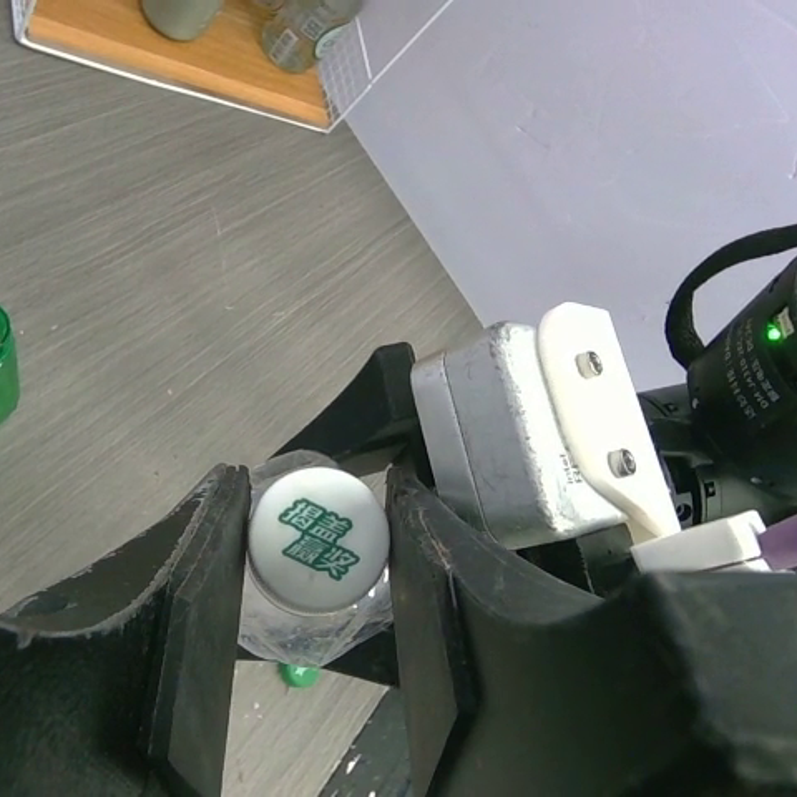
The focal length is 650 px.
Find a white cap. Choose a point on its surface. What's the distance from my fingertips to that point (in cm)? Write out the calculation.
Where the fingertips would meet: pixel (315, 481), depth ~ 14.9 cm
White cap: pixel (319, 523), depth ~ 13.2 cm
Ahead = object depth - fingertip depth = 13.2 - 14.9 = -1.7 cm
Right of the fingertips ~ 0.1 cm
Down from the fingertips ~ 0.6 cm
Total distance = sqrt(ahead**2 + right**2 + down**2) = sqrt((-1.7)**2 + 0.1**2 + 0.6**2) = 1.8 cm
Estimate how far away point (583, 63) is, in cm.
58.6
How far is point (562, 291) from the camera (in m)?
0.71
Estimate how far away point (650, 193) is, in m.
0.61
